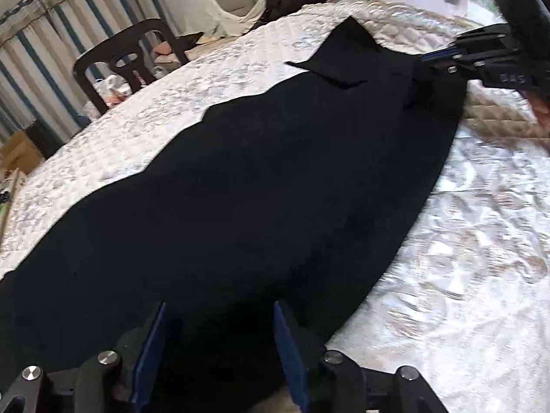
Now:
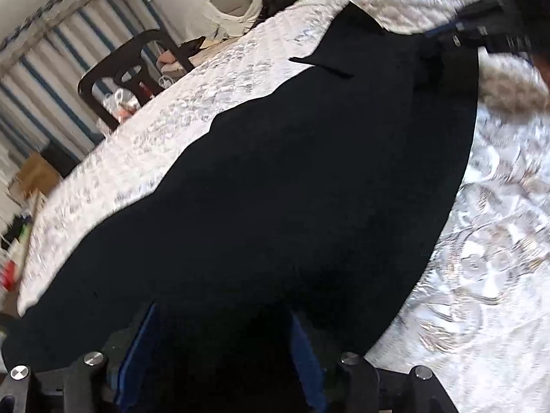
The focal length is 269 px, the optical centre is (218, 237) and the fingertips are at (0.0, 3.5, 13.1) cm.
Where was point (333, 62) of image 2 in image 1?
[330, 71]
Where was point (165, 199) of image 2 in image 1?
[154, 184]
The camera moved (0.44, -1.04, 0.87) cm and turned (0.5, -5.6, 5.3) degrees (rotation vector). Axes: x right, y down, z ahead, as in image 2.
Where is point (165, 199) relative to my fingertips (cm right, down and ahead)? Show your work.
Same point in image 1: (154, 184)
Lens distortion: too large to triangulate
Depth by eye: about 18.7 cm
Right of the camera = (x - centre x) * depth / focal length = (165 - 218) * 18.7 / 269 = -3.7 cm
Down from the camera = (y - centre y) * depth / focal length = (199 - 237) * 18.7 / 269 = -2.6 cm
From the fingertips = (right, down, depth) - fingertips = (-3.7, -2.6, 18.7) - (0.0, 3.5, 13.1) = (-3.7, -6.1, 5.6) cm
Would the fingertips close on that exact spot? no
